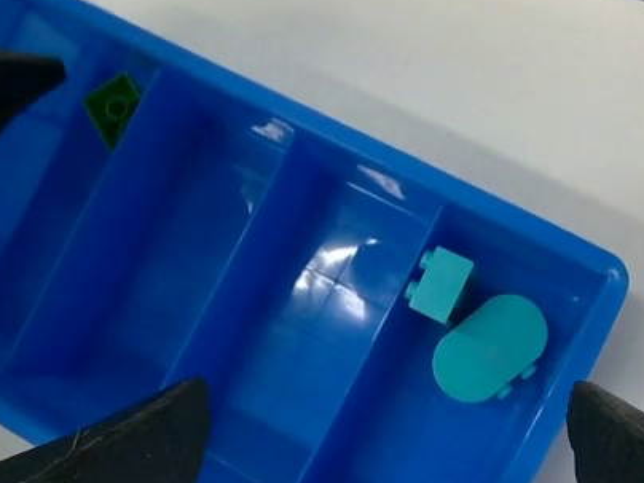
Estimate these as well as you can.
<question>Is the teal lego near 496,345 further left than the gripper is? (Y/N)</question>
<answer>N.</answer>
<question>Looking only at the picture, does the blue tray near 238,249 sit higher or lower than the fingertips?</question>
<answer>Higher.</answer>
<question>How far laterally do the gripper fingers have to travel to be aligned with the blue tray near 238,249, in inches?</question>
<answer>Left: 3.2 inches.</answer>
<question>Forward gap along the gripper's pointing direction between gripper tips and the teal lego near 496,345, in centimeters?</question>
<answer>About 11.0 centimeters.</answer>
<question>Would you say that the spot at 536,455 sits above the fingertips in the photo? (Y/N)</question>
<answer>N.</answer>
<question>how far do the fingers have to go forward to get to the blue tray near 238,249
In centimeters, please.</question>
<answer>About 14.3 centimeters.</answer>
